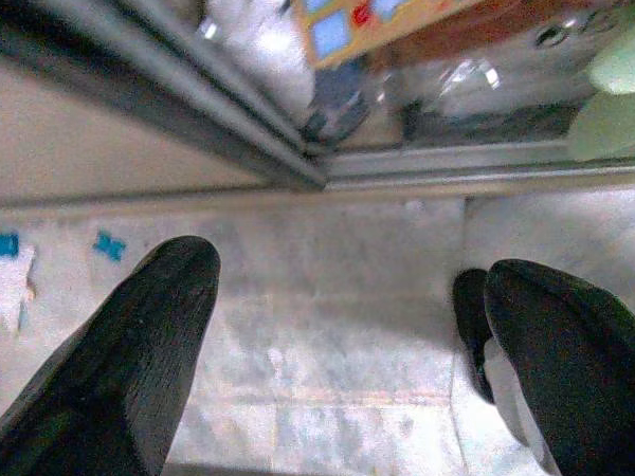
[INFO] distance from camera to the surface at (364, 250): 640 mm
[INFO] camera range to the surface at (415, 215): 621 mm
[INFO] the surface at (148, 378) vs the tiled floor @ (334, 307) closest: the surface at (148, 378)
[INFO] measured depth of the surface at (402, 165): 541 mm
